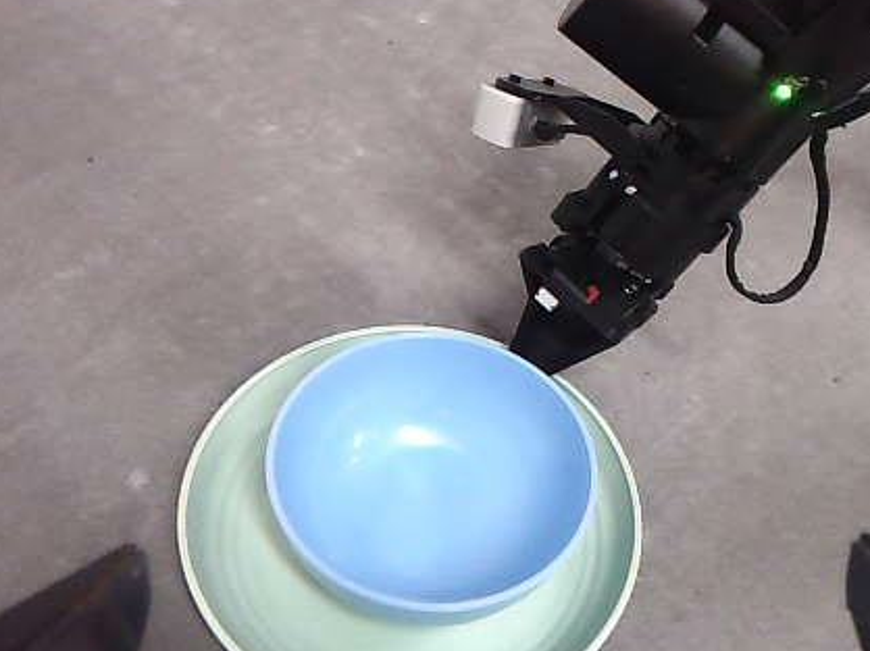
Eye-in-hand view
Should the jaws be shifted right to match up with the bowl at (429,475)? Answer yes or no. No.
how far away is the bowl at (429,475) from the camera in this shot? Approx. 443 millimetres.
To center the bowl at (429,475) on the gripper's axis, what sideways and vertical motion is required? Left by 35 millimetres / down by 144 millimetres.
